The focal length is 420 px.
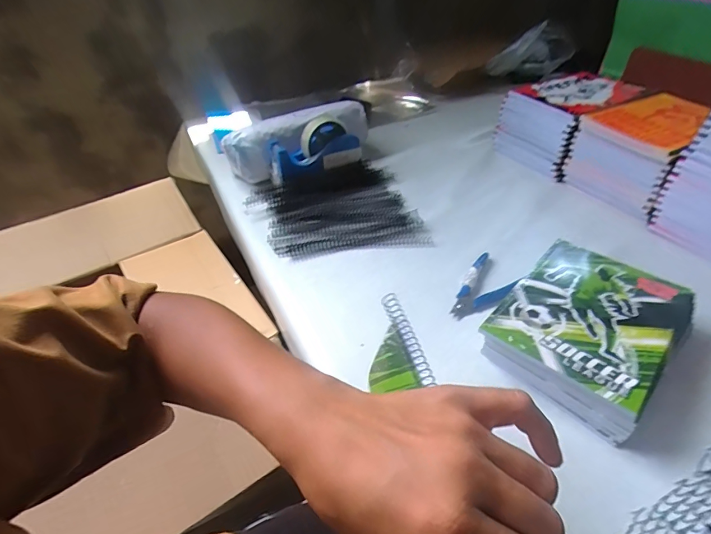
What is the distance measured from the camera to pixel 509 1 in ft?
4.577

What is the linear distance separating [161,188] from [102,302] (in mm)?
698

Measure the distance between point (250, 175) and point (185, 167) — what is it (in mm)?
481

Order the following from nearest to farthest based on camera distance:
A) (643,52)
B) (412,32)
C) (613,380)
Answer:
(613,380)
(643,52)
(412,32)

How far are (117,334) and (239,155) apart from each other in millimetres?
514

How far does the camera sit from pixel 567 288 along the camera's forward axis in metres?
0.463

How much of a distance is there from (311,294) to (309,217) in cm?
16.0

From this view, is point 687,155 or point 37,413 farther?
point 687,155

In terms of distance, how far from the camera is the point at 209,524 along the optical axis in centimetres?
50.7

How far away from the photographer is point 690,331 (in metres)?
0.466

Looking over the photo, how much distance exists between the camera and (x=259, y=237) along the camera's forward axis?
0.652m

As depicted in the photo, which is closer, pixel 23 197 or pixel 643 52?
pixel 643 52

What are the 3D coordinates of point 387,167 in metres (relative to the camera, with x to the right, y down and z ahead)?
(0.059, -0.182, 0.766)

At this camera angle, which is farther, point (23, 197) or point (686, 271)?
point (23, 197)

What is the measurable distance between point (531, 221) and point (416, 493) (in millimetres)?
594

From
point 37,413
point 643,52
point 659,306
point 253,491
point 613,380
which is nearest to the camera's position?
point 37,413

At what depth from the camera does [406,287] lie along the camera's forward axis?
1.737 ft

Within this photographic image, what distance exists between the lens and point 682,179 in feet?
1.842

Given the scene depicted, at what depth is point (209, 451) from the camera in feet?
1.765

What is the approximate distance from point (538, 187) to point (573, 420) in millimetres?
449

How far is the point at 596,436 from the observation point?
1.282ft

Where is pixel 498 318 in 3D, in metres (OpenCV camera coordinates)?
(0.149, 0.054, 0.433)

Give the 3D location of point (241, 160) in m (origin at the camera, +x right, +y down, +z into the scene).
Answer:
(-0.196, -0.184, 0.718)
